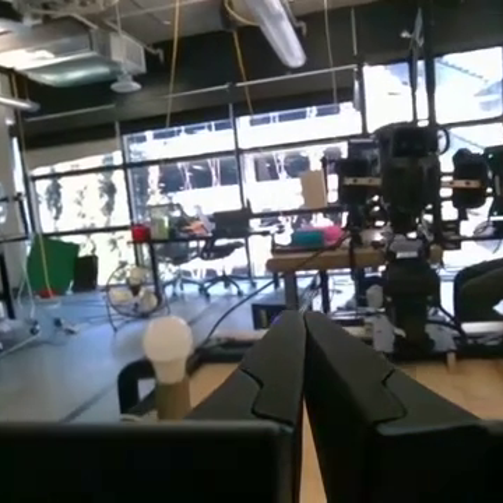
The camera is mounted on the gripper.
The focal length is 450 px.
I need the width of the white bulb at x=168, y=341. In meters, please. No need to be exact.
0.05 meters.
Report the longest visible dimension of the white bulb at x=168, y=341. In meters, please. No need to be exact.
0.08 meters.
